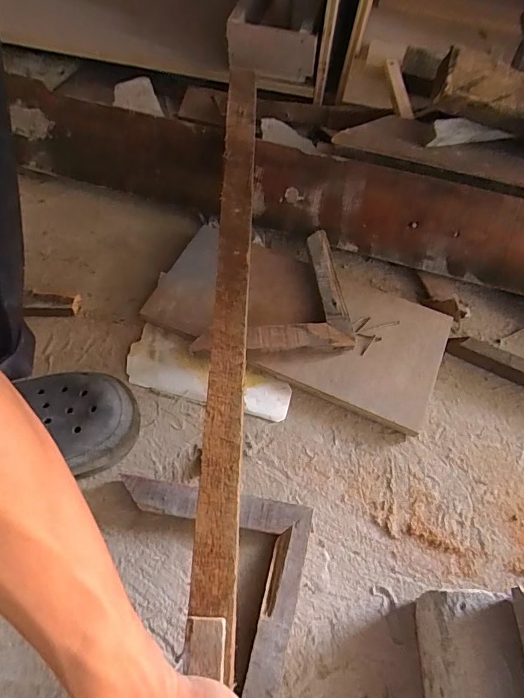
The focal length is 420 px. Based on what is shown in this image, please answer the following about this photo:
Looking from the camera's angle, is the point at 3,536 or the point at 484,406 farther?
the point at 484,406

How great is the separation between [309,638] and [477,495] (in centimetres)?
23.5

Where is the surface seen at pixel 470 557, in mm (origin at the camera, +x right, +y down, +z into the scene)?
(215, 216, 437)

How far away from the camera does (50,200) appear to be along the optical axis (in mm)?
663

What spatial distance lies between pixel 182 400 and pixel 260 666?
10.71 inches

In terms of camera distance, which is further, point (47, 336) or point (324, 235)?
point (324, 235)

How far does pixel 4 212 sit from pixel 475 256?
562 millimetres

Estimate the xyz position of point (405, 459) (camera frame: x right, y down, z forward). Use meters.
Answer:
(0.165, 0.127, 0.486)

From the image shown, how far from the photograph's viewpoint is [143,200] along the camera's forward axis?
2.174ft

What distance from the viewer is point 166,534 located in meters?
0.432

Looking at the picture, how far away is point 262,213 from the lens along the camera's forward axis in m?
0.628

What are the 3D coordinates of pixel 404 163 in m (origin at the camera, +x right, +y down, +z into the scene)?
(0.198, -0.258, 0.585)

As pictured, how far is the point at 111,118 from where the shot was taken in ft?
2.098

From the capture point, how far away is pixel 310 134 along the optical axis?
0.732 metres

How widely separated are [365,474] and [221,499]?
0.593 feet

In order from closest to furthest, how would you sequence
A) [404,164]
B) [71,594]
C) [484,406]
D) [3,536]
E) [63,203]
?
[3,536] < [71,594] < [484,406] < [404,164] < [63,203]

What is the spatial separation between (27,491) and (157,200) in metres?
0.536

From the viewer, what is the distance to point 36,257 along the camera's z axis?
60.9 centimetres

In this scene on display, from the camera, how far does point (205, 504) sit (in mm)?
376

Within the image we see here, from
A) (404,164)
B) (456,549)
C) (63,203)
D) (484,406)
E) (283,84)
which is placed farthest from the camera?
(283,84)

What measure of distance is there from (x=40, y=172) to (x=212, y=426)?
1.751 feet

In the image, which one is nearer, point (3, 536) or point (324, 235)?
point (3, 536)

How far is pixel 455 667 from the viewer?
0.336 meters
